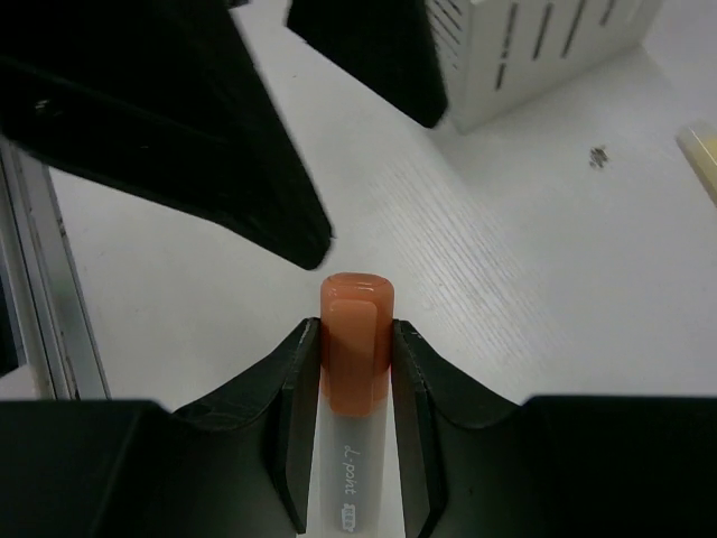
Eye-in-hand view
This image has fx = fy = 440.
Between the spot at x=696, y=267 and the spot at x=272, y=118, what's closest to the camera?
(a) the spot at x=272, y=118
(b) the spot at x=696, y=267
a
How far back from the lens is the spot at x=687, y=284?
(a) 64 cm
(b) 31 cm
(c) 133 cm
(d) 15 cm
b
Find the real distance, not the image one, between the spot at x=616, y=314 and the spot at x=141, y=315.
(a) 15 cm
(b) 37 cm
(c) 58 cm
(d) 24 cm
b
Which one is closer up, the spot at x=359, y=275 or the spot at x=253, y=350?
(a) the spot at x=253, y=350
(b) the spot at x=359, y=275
b
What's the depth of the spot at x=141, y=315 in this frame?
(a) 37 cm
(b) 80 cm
a
